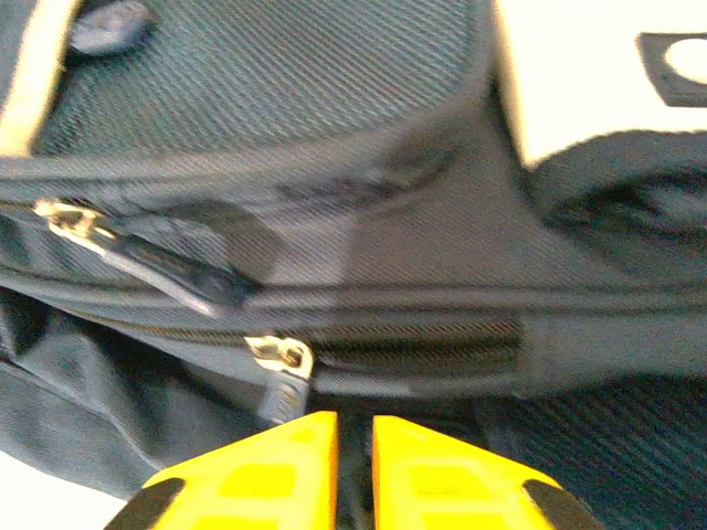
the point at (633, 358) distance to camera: 95mm.
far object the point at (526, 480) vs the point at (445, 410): The point at (445, 410).
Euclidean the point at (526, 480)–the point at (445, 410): 45mm.
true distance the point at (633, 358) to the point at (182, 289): 100mm.
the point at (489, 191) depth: 101mm.
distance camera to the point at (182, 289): 95mm.
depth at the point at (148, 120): 96mm.
